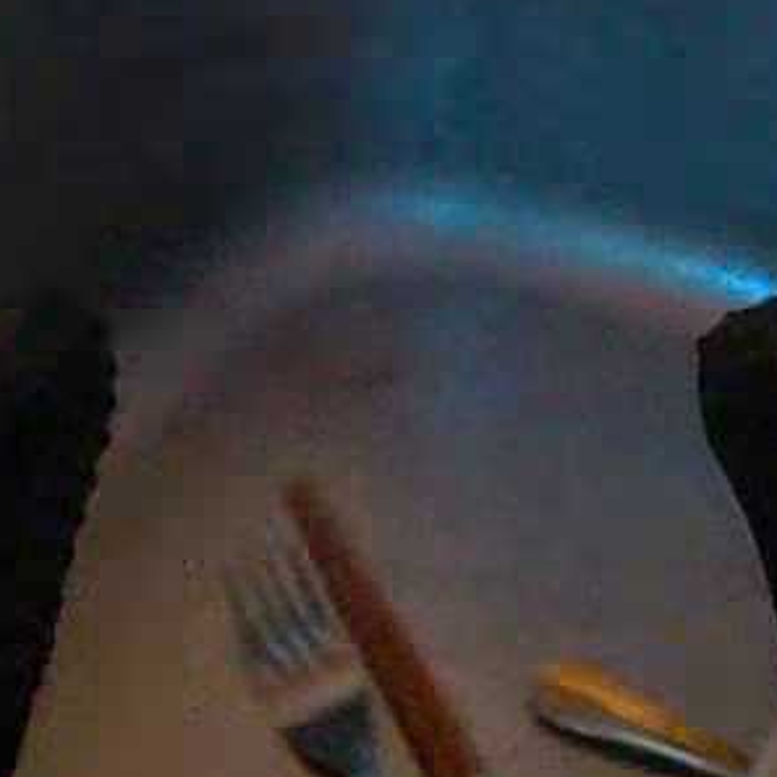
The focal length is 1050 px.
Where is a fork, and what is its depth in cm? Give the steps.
Position in the image: (302, 660)
Edges: (290, 750), (371, 706)
Size in pixels = √((371 − 290)² + (750 − 706)²) = 92 px
True size ≈ 2.4 cm
Distance from the camera = focal length × true size / size in pixels = 1050 × 2.4 / 92 = 27.4 cm
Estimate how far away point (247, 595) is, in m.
0.315
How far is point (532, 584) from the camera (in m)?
0.300
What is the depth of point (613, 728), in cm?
26.7
